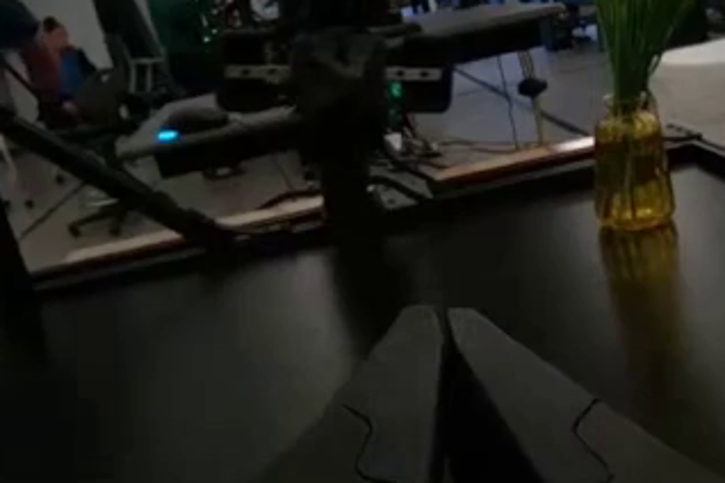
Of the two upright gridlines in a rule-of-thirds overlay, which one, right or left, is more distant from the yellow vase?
Left

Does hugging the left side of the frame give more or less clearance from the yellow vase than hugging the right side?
More

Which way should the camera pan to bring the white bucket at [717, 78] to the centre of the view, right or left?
Right

